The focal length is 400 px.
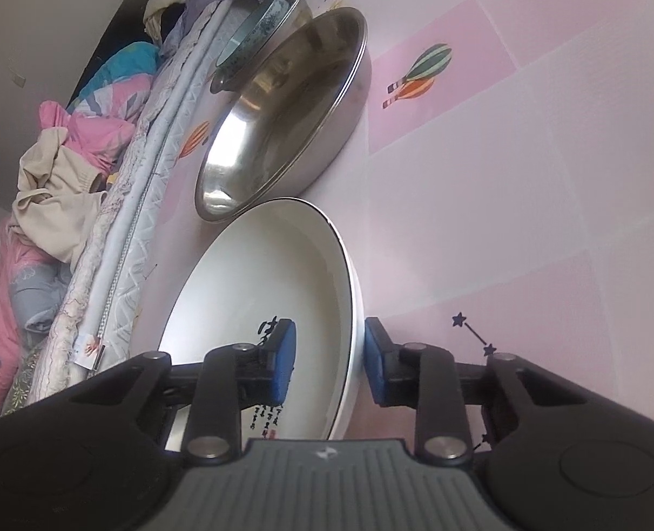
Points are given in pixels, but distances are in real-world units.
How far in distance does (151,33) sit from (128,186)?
4.391 ft

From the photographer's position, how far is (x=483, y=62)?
19.1 centimetres

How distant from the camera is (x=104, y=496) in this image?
0.043 m

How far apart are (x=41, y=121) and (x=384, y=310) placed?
1363 millimetres

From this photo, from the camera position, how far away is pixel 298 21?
1.197 feet

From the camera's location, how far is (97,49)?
179.4cm

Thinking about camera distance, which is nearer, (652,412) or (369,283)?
(652,412)

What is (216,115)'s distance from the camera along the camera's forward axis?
1.744ft

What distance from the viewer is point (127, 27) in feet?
5.528

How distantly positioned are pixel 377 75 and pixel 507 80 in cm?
11.3

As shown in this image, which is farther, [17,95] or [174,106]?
[17,95]

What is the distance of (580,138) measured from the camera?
13.4cm

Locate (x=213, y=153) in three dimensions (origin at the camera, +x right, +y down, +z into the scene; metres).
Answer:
(-0.105, -0.103, 0.354)

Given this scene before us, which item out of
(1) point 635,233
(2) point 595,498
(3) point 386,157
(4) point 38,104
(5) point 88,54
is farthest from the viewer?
(4) point 38,104

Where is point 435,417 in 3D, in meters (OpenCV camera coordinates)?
(0.019, 0.027, 0.067)

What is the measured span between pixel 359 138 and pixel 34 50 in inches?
104.81

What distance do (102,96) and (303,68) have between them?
1.208 meters

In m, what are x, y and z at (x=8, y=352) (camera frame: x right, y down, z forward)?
(-1.127, 0.334, 1.091)

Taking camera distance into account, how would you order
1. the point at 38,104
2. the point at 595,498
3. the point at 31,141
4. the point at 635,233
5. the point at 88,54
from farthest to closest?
1. the point at 31,141
2. the point at 38,104
3. the point at 88,54
4. the point at 635,233
5. the point at 595,498

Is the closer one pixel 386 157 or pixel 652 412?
pixel 652 412

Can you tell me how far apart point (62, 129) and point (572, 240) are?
1.320 metres

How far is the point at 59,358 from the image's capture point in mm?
572

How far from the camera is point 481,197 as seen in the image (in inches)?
6.47
